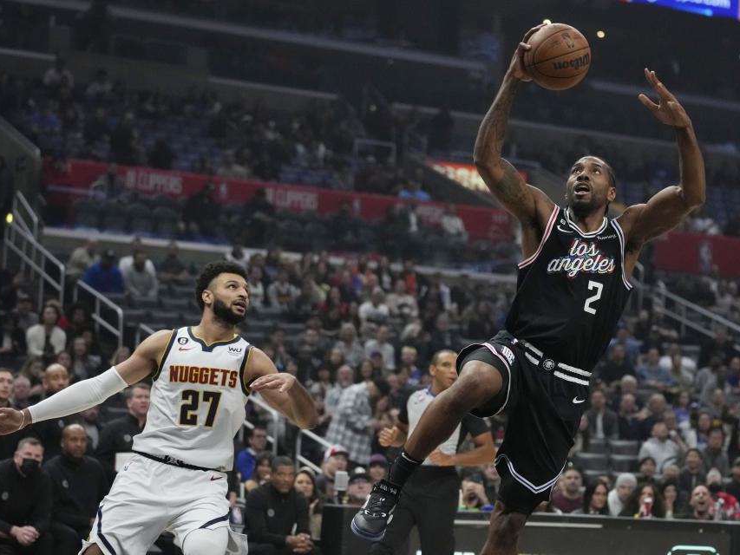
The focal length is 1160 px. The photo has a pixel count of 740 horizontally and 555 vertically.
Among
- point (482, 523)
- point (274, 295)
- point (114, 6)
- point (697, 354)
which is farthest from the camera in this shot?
point (114, 6)

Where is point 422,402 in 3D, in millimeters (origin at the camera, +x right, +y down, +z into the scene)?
(385, 912, 8454)

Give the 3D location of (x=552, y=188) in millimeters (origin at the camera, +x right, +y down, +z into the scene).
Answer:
(4235, -2067, 27014)

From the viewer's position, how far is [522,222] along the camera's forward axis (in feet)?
19.4

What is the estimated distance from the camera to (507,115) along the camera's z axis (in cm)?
577

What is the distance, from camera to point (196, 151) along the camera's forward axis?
912 inches

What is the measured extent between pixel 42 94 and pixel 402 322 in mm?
8984

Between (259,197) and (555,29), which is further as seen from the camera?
(259,197)

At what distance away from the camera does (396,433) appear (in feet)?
26.7

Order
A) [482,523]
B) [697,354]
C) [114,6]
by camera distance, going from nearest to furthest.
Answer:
[482,523], [697,354], [114,6]

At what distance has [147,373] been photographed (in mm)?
6215

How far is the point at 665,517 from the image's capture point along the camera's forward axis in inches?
450

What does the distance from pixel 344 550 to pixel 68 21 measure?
20.5 meters

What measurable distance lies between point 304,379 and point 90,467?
5.86 meters

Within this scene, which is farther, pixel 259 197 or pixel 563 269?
pixel 259 197

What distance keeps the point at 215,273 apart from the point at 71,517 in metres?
3.51

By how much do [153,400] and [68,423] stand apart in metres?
4.13

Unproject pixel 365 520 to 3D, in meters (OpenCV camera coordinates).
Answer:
(-0.02, 1.14, 5.45)

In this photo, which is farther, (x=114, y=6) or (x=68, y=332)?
(x=114, y=6)

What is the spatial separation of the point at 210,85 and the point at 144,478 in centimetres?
2140

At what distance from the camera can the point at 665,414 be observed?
50.4 ft

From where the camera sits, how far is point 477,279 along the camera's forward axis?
69.6 feet

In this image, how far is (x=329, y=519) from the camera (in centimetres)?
869
